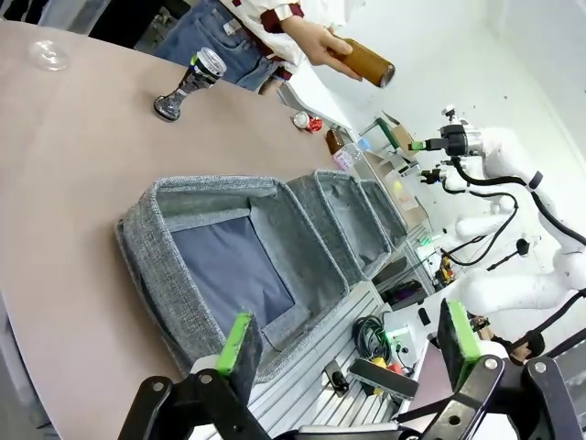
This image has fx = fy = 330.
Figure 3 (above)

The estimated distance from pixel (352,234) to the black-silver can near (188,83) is 53.7 cm.
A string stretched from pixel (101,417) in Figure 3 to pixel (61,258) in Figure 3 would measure 15.7 cm.
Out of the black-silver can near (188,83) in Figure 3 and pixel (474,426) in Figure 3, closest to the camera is pixel (474,426) in Figure 3.
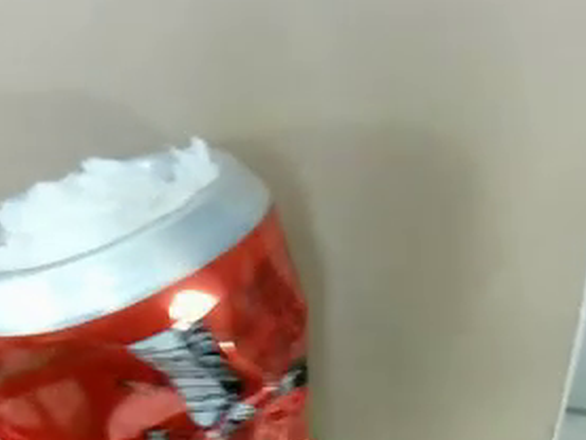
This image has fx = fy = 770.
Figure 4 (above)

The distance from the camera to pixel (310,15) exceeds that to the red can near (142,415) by 2.5 cm.
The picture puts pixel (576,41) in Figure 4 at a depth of 12.5 cm.
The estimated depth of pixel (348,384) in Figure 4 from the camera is 14.5 cm.
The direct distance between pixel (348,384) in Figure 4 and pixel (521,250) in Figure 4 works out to 4.1 cm.
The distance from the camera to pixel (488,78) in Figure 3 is 277.1 cm.
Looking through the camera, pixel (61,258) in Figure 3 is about 27.1 cm away.
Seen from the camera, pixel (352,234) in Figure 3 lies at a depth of 83.1 cm.
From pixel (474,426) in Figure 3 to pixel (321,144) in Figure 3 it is 104.4 cm.
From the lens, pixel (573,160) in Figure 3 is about 248.6 cm away.
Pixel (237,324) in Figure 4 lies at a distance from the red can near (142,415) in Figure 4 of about 1.8 cm.
